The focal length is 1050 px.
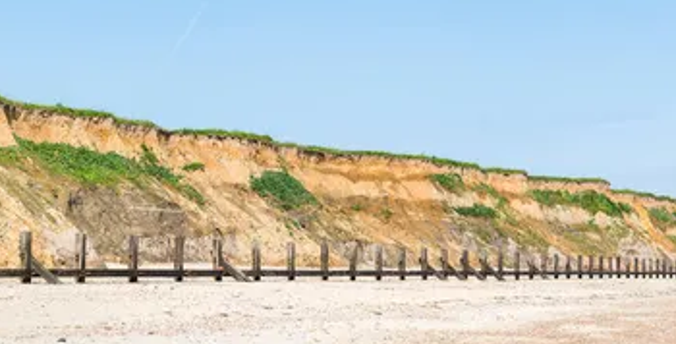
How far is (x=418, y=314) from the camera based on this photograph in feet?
76.4

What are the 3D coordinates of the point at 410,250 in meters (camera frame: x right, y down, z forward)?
(4.57, 4.94, 66.35)

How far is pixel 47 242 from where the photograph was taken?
40701mm

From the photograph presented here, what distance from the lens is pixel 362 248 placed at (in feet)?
207

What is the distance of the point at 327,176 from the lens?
235 ft

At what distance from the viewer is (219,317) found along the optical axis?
779 inches

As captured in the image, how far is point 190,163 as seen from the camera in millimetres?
60705

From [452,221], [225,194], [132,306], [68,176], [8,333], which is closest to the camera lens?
[8,333]

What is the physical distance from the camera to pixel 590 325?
70.4 feet

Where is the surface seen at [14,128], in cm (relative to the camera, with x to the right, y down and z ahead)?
(-1587, -213, 5163)

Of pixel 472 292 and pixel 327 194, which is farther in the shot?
pixel 327 194

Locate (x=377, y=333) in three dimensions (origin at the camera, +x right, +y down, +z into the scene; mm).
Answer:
(680, 2768, 18038)

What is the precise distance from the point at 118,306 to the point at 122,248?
25.9 metres

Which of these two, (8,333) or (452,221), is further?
(452,221)

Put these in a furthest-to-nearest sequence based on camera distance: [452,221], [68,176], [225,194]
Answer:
[452,221]
[225,194]
[68,176]

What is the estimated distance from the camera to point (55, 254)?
4020cm

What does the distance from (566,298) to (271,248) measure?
78.1 ft

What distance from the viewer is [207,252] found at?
50.4 meters

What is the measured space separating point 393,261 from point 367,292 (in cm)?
3124

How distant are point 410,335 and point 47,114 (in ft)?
130

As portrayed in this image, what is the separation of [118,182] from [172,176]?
6324 mm

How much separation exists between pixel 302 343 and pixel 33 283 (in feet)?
46.9

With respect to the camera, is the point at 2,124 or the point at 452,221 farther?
the point at 452,221
